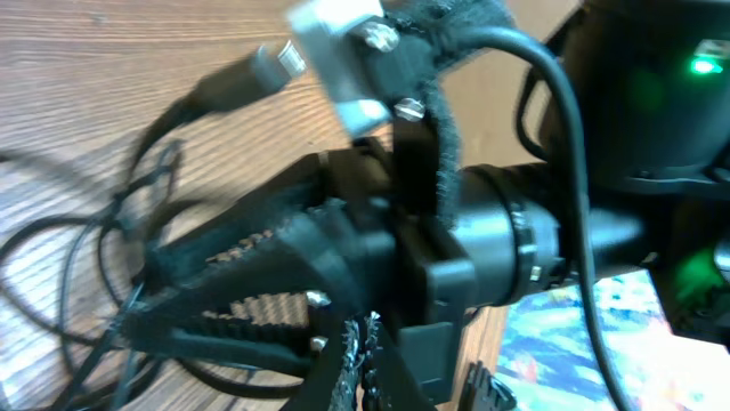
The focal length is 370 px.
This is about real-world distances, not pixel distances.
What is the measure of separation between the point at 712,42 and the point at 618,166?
0.131 feet

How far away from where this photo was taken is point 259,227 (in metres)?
0.147

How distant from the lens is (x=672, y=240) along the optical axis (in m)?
0.151

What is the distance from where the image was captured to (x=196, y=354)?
124 mm

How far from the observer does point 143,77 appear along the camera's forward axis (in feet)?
1.223

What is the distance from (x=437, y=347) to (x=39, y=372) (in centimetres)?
26.5

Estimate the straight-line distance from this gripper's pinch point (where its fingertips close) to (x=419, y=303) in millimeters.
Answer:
19

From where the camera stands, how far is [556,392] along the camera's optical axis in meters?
1.009

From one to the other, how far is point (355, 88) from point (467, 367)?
545 mm

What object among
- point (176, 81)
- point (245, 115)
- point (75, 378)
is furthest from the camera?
point (245, 115)

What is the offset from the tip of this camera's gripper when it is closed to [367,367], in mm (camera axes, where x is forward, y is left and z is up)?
(-26, -1, 3)

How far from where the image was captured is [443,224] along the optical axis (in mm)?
113

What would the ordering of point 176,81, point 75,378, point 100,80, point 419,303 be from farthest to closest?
point 176,81, point 100,80, point 75,378, point 419,303

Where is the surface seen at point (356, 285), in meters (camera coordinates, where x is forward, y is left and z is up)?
(0.110, 0.003, -0.024)

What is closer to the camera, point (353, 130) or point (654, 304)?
point (353, 130)

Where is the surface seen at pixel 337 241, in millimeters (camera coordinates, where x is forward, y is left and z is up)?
(108, 8, -10)

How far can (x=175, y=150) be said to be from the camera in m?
0.364

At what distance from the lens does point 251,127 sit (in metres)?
0.449

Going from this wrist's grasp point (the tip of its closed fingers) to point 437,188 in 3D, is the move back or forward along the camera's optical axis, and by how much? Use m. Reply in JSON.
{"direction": "forward", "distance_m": 0.019}

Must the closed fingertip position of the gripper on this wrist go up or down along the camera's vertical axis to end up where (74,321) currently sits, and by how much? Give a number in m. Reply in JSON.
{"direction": "down", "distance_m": 0.046}

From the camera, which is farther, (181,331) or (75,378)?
(75,378)

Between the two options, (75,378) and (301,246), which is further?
(75,378)

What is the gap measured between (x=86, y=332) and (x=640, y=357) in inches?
41.40

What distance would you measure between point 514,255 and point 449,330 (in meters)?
0.044

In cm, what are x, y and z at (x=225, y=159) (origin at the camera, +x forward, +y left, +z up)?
(40.2, 15.3, 5.1)

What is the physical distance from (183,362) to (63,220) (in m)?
0.140

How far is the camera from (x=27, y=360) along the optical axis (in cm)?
23.1
